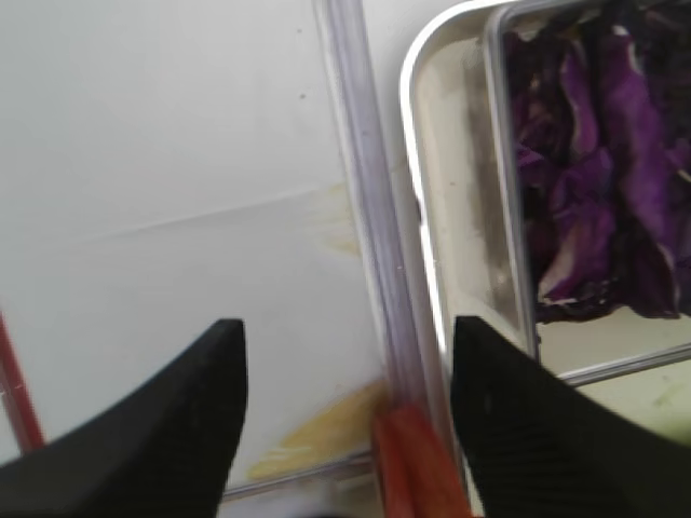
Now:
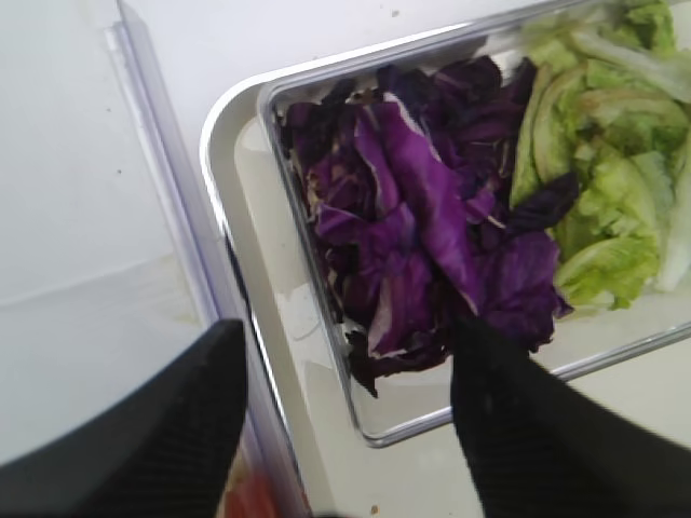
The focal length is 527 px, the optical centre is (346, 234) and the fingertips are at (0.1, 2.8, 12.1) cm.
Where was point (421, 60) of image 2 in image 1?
out of view
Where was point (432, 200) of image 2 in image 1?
[638, 145]
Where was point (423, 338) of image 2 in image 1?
[595, 289]
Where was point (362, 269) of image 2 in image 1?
[554, 212]
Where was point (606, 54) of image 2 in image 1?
out of view
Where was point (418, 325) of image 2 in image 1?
[592, 275]
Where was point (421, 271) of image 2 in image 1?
[606, 221]
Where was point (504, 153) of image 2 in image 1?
out of view
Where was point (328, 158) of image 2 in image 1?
[524, 95]
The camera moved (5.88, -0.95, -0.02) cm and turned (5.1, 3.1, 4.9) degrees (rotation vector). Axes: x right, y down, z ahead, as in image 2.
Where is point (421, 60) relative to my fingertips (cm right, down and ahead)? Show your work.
In image 1: out of view, so can't triangulate
Depth ~ 20.1 cm
Right of the camera = (x - centre x) * depth / focal length = (421 - 346) * 20.1 / 527 = 2.9 cm
Down from the camera = (y - centre y) * depth / focal length = (60 - 234) * 20.1 / 527 = -6.6 cm
Offset = (right, down, depth) - fingertips = (2.9, -6.6, 20.1) - (0.1, 2.8, 12.1) = (2.8, -9.4, 8.0) cm
Between the fingers? no
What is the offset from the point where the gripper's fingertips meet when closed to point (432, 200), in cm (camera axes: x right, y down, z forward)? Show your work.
In image 1: (638, 145)
Lens distortion: small
Without the rotation = (638, 145) rotated by (-5.1, -3.1, -4.9) degrees = (592, 172)
Shift in x = 592 - 432 = 160 px
Pixels from centre = 592 - 346 = 246 px
Depth = (focal length * move right - pixels from centre * move ahead) / shift = (527 * 5.88 - 246 * (-0.02)) / 160 = (3098.76 - (-4.92)) / 160 = 3103.68 / 160 = 19.4 cm
Right of the camera = (x - centre x) * depth / focal length = (432 - 346) * 19.4 / 527 = 3.2 cm
Down from the camera = (y - centre y) * depth / focal length = (200 - 234) * 19.4 / 527 = -1.3 cm
Offset = (right, down, depth) - fingertips = (3.2, -1.3, 19.4) - (0.1, 2.8, 12.1) = (3.1, -4.1, 7.3) cm
Between the fingers? no
